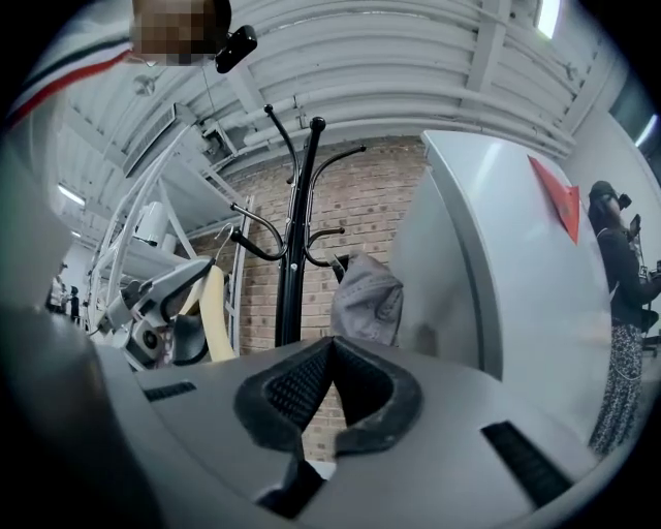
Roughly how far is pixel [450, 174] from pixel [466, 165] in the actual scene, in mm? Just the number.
39
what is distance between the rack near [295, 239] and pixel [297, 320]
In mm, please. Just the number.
163
